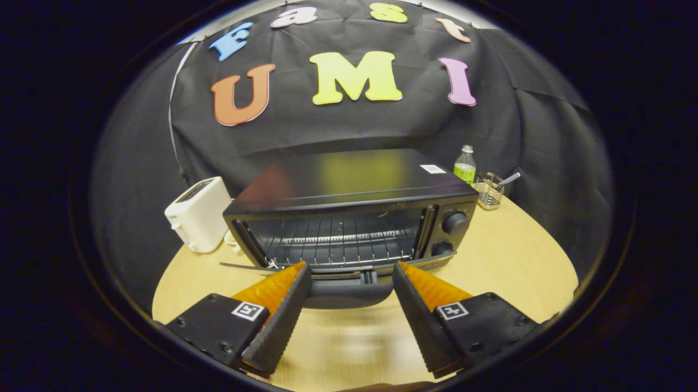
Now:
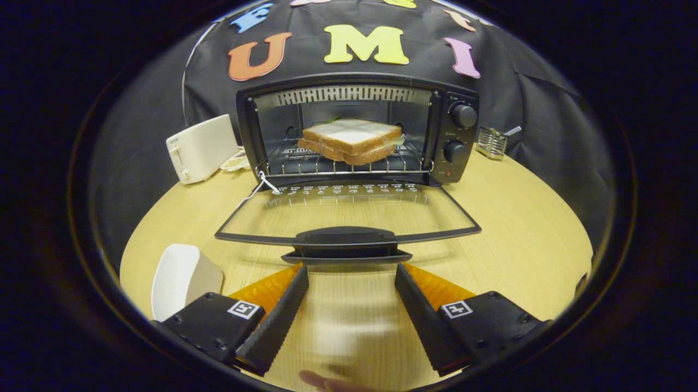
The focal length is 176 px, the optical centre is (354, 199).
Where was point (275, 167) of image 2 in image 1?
[278, 256]
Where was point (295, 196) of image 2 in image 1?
hidden
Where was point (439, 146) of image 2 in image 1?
[429, 247]
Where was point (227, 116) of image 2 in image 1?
[219, 180]
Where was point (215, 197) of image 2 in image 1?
[229, 276]
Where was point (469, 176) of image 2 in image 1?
[461, 244]
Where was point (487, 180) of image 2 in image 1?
[478, 244]
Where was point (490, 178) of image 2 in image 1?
[482, 239]
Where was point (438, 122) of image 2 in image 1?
[431, 229]
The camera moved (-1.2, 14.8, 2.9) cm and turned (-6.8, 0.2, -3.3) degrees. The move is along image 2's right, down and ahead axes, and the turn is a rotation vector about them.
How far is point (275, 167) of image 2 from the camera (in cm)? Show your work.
Match in image 1: (278, 256)
Lens distortion: too large to triangulate
Estimated depth ~ 26.4 cm
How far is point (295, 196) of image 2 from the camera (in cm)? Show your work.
Match in image 1: hidden, so can't triangulate
Estimated depth ~ 27.0 cm
